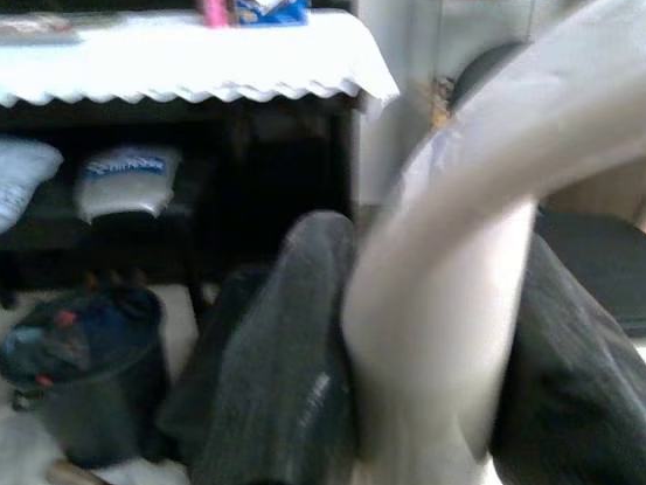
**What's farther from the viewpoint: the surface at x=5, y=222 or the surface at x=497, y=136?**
the surface at x=5, y=222

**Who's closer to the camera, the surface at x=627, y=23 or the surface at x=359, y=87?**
the surface at x=627, y=23

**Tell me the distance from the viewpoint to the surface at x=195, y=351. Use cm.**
88.4 centimeters

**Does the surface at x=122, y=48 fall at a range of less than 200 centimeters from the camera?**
yes

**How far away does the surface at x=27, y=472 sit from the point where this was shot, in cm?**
91.7 centimeters

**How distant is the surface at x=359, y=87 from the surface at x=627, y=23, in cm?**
83.0 centimeters

